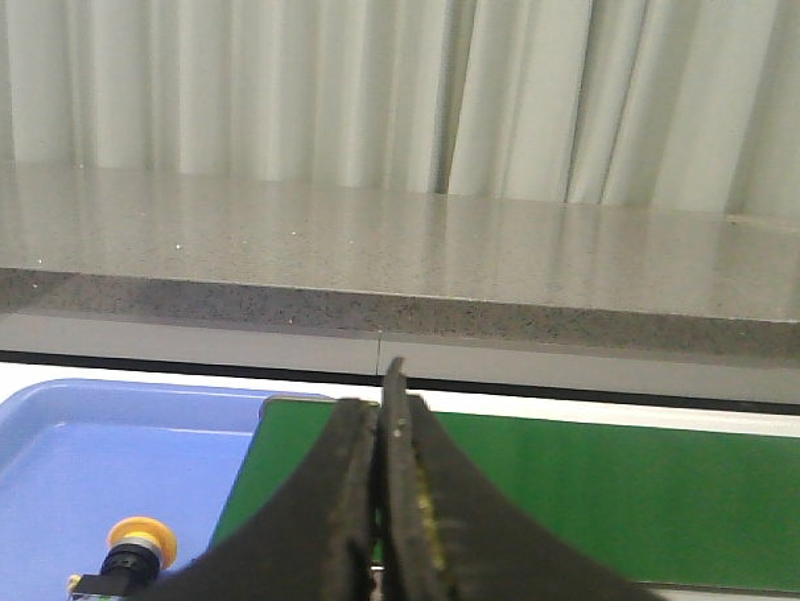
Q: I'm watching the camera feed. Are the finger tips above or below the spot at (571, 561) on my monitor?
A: above
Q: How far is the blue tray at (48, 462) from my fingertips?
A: 42.2 cm
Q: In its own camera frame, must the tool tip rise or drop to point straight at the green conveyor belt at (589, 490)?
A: down
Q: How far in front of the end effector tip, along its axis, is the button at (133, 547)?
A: 18.4 cm
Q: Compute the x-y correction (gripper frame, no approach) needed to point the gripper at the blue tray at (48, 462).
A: left: 22.6 cm, down: 20.2 cm
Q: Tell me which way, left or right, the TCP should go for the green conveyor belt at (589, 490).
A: right
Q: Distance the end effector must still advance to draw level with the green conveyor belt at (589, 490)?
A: 20.0 cm
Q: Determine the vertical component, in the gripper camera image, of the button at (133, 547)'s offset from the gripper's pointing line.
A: down: 17.9 cm
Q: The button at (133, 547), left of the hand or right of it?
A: left
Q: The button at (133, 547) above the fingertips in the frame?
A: no
